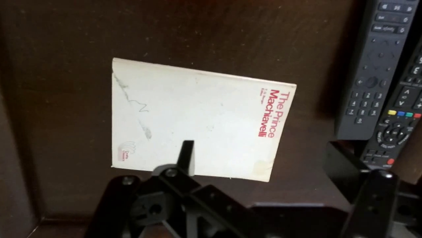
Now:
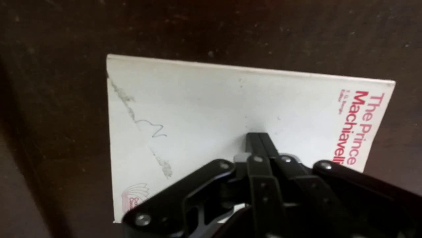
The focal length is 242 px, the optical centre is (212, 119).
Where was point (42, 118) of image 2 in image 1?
[22, 59]
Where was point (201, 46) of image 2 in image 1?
[139, 33]
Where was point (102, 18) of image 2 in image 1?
[75, 1]
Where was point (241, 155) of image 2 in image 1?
moved
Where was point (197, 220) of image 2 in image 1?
on the gripper
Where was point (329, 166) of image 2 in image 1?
on the gripper
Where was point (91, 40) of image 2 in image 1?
[65, 14]
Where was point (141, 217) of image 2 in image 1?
on the gripper
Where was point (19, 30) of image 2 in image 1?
out of view
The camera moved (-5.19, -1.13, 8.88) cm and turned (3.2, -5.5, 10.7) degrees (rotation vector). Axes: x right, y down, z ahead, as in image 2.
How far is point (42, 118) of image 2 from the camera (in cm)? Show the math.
In image 1: (22, 59)
Lens distortion: small
Without the rotation = (22, 59) rotated by (-3.2, 5.5, -10.7) degrees = (52, 108)
Shift in x = 52 − 42 = 10 px
Pixels from centre = 52 − 212 = -160 px
Depth = (focal length × move right − pixels from centre × move ahead) ÷ shift = (242 × (-5.19) − (-160) × 8.88) ÷ 10 = (-1255.98 − (-1420.8)) ÷ 10 = 164.82 ÷ 10 = 16.5 cm
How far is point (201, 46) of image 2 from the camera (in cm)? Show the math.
In image 1: (139, 33)
Lens distortion: small
Without the rotation = (139, 33) rotated by (-3.2, 5.5, -10.7) degrees = (152, 62)
Shift in x = 152 − 201 = -49 px
Pixels from centre = 152 − 212 = -60 px
Depth = (focal length × move right − pixels from centre × move ahead) ÷ shift = (242 × (-5.19) − (-60) × 8.88) ÷ (-49) = (-1255.98 − (-532.8)) ÷ (-49) = -723.18 ÷ (-49) = 14.8 cm
